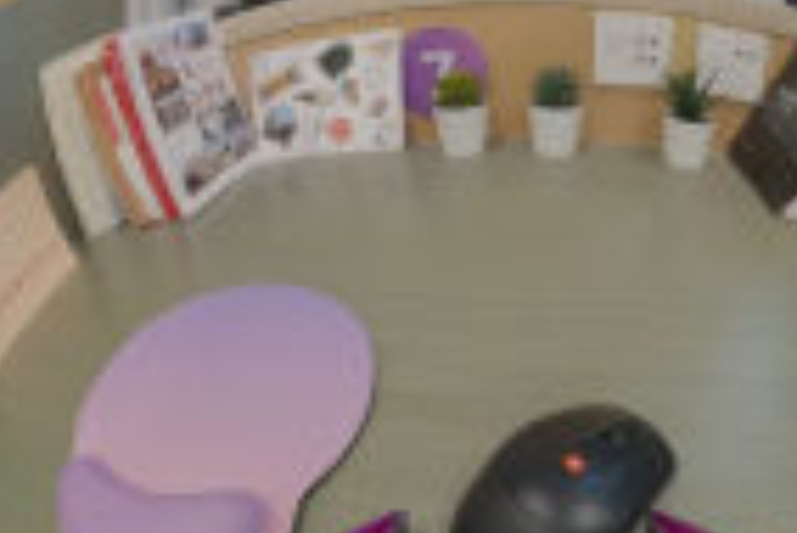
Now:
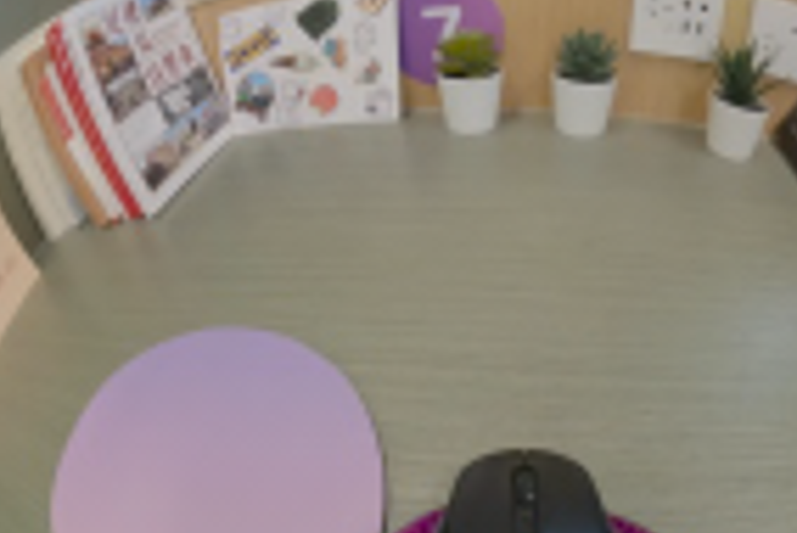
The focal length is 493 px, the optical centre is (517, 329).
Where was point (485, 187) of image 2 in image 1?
[472, 193]
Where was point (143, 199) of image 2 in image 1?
[181, 201]
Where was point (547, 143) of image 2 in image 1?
[526, 163]
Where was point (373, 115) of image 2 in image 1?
[381, 143]
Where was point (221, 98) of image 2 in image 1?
[249, 127]
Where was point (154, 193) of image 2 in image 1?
[191, 197]
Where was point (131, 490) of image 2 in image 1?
[161, 399]
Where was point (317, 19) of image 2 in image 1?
[334, 61]
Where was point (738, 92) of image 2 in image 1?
[686, 110]
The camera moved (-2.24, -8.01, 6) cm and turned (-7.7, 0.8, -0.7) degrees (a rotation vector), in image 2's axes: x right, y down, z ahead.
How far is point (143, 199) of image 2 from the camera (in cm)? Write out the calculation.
In image 1: (181, 201)
Lens distortion: too large to triangulate
Estimated depth ~ 35.1 cm
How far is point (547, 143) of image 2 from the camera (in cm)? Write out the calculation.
In image 1: (526, 163)
Lens distortion: too large to triangulate
Estimated depth ~ 42.5 cm
